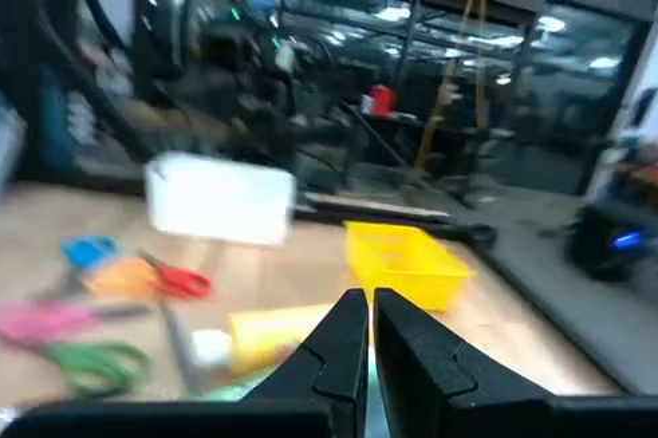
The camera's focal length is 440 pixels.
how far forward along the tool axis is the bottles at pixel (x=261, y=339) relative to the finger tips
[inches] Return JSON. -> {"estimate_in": 7.7}
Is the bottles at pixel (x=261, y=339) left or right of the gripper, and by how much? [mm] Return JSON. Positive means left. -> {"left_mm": 70}
